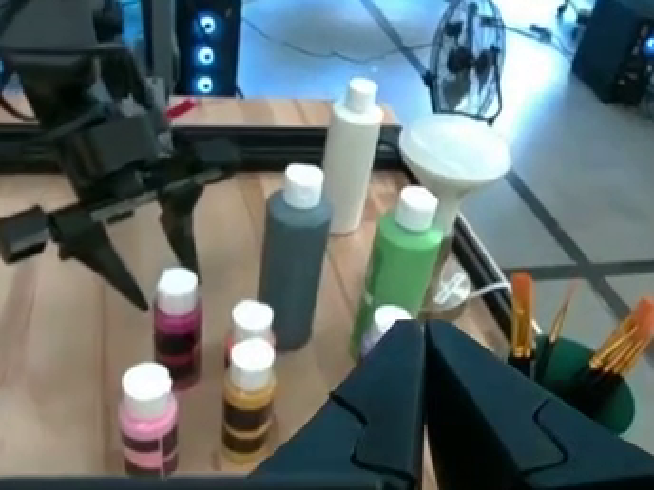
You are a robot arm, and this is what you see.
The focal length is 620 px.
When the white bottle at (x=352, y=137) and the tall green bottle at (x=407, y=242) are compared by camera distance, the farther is the white bottle.
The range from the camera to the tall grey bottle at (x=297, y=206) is 44.4cm.
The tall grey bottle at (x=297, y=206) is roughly 4.4cm across.
